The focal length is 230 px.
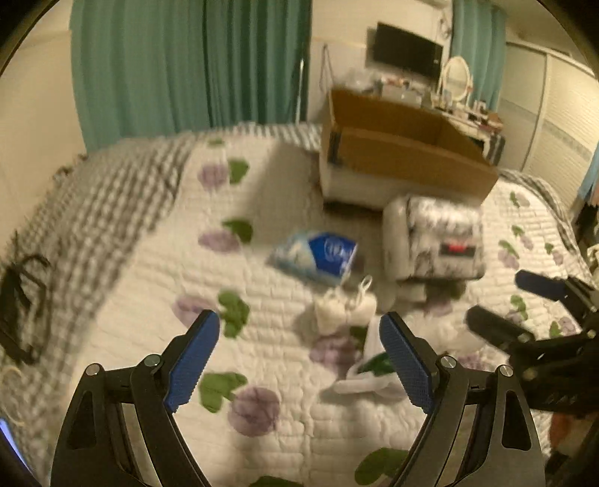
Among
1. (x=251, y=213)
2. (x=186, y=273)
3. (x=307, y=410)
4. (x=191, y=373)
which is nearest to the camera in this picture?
(x=191, y=373)

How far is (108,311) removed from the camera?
5.50 inches

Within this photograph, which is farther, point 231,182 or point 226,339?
point 231,182

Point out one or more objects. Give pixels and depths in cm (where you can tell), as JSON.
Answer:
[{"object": "grey checked blanket", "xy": [94, 210]}, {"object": "black strap", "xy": [23, 300]}, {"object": "white marbled pack", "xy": [438, 240], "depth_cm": 18.9}, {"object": "TV", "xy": [408, 53]}, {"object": "open cardboard box", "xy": [404, 150], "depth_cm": 18.8}]

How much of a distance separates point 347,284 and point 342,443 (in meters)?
0.15

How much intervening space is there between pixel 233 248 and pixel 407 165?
0.668 ft

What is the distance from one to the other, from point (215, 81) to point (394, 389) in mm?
2239

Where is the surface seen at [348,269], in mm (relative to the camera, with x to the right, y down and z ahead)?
(49, 17, 219)

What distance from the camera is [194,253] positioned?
0.23 meters

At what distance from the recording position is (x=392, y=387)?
0.528 ft

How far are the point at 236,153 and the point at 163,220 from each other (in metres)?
0.14

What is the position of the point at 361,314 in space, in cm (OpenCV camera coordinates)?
(5.7, 5.5, 19.4)

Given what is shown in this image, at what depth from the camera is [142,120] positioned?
0.81 metres

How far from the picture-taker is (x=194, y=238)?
248 millimetres

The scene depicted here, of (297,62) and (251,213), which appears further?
(297,62)

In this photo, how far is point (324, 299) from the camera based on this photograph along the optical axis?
0.20 metres

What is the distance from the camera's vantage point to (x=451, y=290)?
0.22 m

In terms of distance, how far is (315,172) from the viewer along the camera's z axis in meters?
0.31
